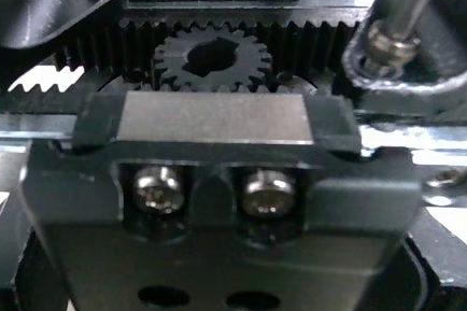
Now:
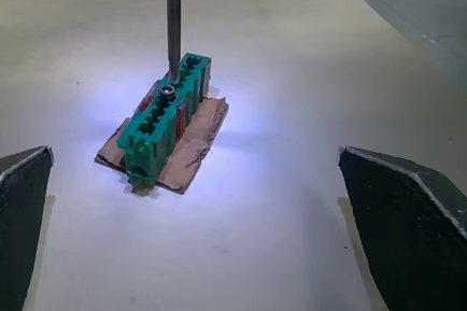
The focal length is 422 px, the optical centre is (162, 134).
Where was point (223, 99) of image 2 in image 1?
out of view
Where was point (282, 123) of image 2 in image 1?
out of view
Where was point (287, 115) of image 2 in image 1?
out of view
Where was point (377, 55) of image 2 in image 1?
out of view
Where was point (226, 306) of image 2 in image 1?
out of view
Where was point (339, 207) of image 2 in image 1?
out of view
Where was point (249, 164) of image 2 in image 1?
out of view
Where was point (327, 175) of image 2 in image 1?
out of view
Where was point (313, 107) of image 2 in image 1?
out of view
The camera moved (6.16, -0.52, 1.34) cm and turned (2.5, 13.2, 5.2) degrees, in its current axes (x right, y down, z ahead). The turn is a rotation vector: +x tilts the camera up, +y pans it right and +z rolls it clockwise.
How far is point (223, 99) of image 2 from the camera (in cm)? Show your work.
Same point in image 1: out of view, so can't triangulate
Depth by eye ≈ 14.0 cm
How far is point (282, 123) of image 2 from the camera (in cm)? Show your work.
Same point in image 1: out of view, so can't triangulate
Depth by eye ≈ 13.5 cm
